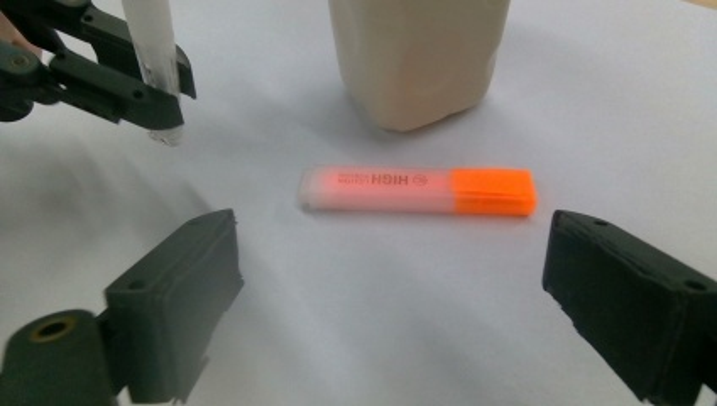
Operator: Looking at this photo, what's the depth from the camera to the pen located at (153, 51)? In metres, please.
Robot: 0.134 m.
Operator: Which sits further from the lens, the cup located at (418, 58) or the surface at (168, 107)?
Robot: The cup located at (418, 58).
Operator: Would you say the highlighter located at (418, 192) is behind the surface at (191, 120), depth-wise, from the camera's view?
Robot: Nope.
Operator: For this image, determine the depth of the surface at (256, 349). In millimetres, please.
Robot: 160 mm.
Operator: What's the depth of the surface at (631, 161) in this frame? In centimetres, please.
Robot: 20.0 cm.
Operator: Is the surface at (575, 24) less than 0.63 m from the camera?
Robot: Yep.
